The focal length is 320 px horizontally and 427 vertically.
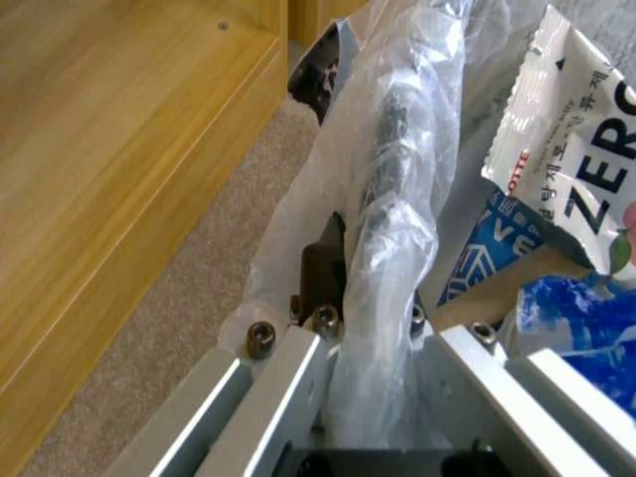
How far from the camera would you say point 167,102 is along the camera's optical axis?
1.212 ft

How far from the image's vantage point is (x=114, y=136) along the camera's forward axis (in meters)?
0.347

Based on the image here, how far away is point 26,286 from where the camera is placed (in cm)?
28.2

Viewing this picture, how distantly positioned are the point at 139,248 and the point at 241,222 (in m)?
0.124

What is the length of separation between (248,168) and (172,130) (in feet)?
0.384

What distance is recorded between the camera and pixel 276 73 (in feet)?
1.477

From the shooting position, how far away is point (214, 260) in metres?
0.400

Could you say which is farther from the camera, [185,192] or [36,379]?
[185,192]

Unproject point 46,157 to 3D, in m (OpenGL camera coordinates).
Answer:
(-0.280, 0.066, -0.327)

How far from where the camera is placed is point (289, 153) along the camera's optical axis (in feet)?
1.531

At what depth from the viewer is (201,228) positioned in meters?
0.415

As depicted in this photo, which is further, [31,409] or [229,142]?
[229,142]

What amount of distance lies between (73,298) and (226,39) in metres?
0.284

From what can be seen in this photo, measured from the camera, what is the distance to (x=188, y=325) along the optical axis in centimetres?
37.0

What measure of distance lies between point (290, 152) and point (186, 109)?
15.0 cm

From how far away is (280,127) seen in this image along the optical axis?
19.00 inches

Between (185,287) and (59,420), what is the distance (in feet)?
0.509

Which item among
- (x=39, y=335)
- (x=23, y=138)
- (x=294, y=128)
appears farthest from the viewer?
(x=294, y=128)

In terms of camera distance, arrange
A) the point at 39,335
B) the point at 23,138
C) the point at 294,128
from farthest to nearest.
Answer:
the point at 294,128 > the point at 23,138 > the point at 39,335

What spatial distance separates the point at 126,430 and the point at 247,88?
12.51 inches

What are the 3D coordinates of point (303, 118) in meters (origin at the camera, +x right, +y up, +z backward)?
(-0.022, 0.141, -0.492)

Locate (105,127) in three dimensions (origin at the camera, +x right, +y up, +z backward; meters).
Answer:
(-0.233, 0.095, -0.350)
